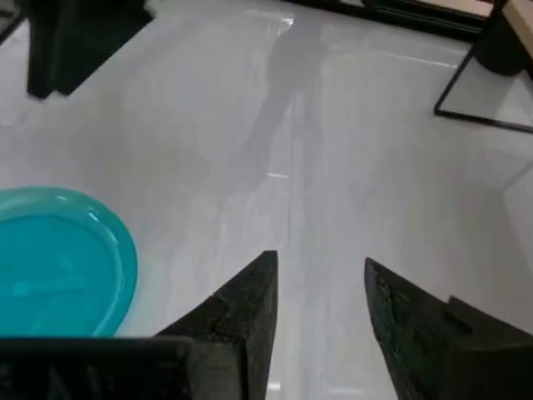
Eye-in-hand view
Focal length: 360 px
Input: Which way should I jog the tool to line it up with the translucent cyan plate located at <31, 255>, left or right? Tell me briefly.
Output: Hmm, left.
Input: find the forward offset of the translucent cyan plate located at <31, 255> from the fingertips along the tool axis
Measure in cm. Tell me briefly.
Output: Around 13.3cm to go.
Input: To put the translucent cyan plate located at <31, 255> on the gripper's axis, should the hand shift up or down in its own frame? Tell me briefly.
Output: It's down in the gripper's frame.
